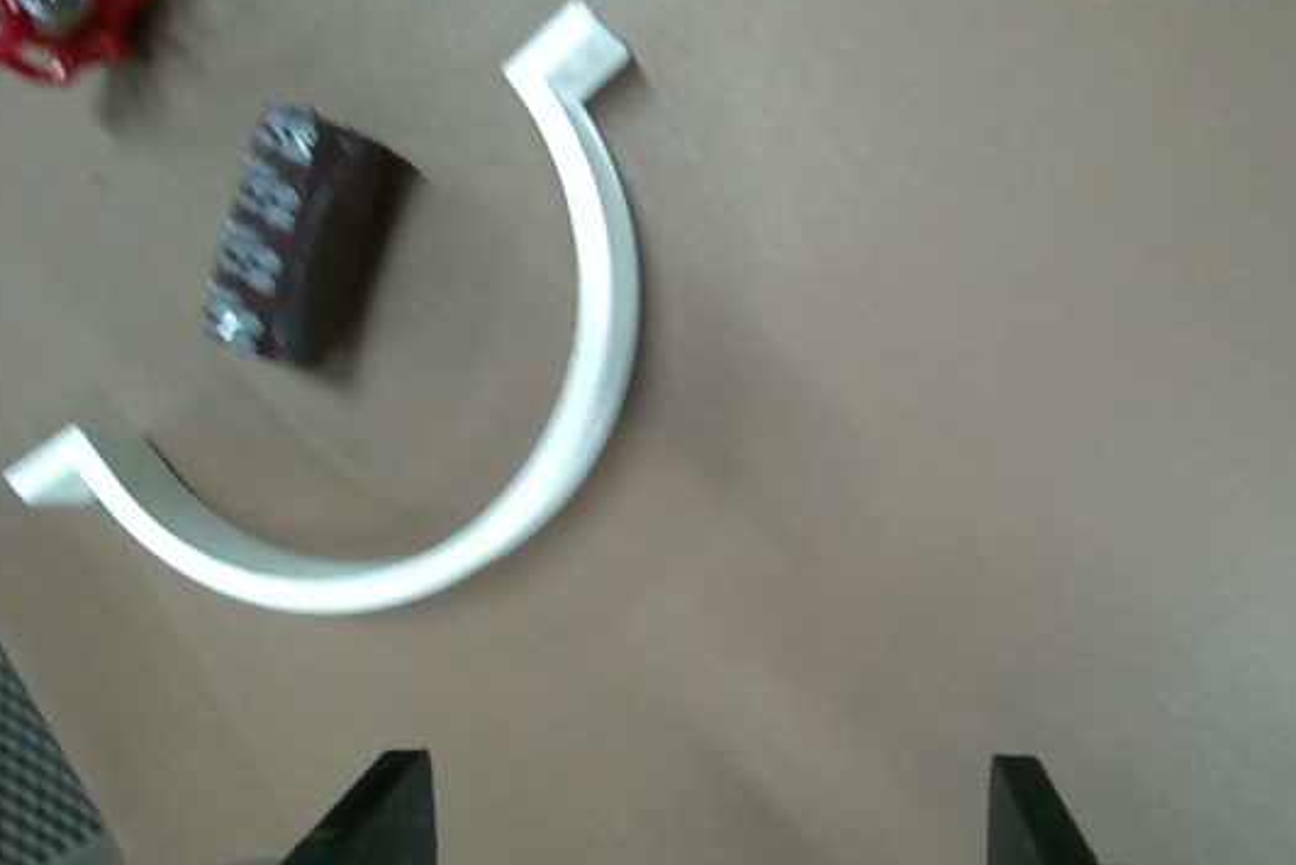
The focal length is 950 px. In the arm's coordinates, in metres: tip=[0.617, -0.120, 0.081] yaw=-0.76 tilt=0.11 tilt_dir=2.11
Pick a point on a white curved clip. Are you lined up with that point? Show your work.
White curved clip: pixel (481, 544)
Going straight down, the gripper lands at: (768, 663)
Error right in the image ≈ -0.067 m
Error up in the image ≈ 0.036 m
Image right, in the arm's axes = (cos(yaw), sin(yaw)) = (cos(-0.76), sin(-0.76)) = (0.725, -0.689)
Image up, in the arm's axes = (-sin(yaw), cos(yaw)) = (0.689, 0.725)
Move = error right · image right + error up · image up = -0.067 · (0.725, -0.689) + 0.036 · (0.689, 0.725) = (-0.024, 0.072) m
Target = tip + move = (0.617, -0.120) + (-0.024, 0.072) = (0.593, -0.048) m
Distance to move = √((-0.024)² + 0.072²) = 0.076 m
Lined up (within 0.02 m)? 0.076 ≥ 0.02, so no
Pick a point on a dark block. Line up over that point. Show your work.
Dark block: pixel (295, 235)
Going straight down, the gripper lands at: (768, 663)
Error right in the image ≈ -0.110 m
Error up in the image ≈ 0.112 m
Image right, in the arm's axes = (cos(yaw), sin(yaw)) = (cos(-0.76), sin(-0.76)) = (0.725, -0.689)
Image up, in the arm's axes = (-sin(yaw), cos(yaw)) = (0.689, 0.725)
Move = error right · image right + error up · image up = -0.110 · (0.725, -0.689) + 0.112 · (0.689, 0.725) = (-0.003, 0.157) m
Target = tip + move = (0.617, -0.120) + (-0.003, 0.157) = (0.614, 0.037) m
Distance to move = √((-0.003)² + 0.157²) = 0.157 m
Lined up before moving (within 0.02 m)? 0.157 ≥ 0.02, so no
